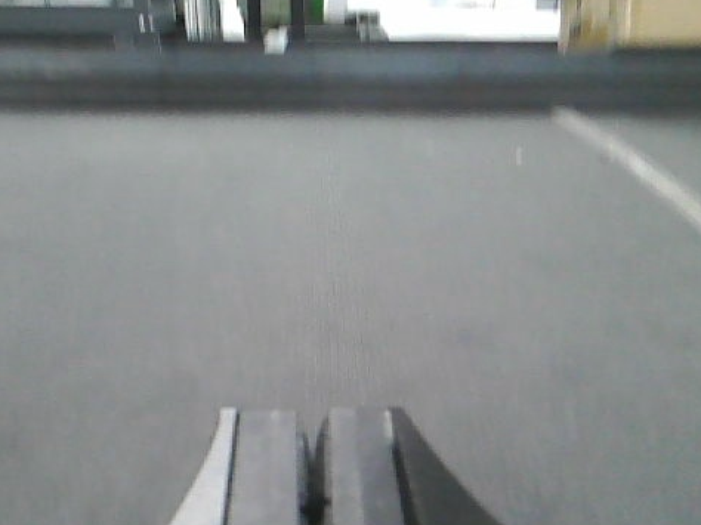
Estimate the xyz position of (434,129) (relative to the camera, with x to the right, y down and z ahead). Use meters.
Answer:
(0.100, -0.161, 0.890)

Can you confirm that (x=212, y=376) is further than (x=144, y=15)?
No

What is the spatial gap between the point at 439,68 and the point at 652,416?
0.673 m

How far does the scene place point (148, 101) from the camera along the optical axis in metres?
0.962

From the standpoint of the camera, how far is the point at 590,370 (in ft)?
1.367

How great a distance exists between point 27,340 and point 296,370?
165mm

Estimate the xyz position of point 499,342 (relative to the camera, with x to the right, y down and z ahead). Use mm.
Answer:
(88, 47, 441)

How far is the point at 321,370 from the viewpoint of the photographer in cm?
40.6

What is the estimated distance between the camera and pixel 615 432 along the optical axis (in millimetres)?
366

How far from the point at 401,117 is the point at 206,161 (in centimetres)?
29.1

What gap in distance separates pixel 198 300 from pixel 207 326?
0.117 ft

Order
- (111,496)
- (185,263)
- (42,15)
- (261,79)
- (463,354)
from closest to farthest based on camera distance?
(111,496) → (463,354) → (185,263) → (261,79) → (42,15)

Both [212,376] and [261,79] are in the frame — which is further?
[261,79]

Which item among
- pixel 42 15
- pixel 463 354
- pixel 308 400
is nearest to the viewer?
pixel 308 400

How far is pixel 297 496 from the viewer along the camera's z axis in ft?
0.302

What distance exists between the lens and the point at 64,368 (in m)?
0.400

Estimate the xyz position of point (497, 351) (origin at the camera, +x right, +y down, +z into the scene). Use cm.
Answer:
(8.5, 5.2, 43.2)

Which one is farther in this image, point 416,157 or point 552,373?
point 416,157

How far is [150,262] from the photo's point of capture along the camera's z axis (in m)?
0.534

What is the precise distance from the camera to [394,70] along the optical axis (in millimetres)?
961

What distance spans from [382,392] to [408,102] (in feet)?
2.151

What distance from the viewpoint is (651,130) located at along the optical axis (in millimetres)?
889

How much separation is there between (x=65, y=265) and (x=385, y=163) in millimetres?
359
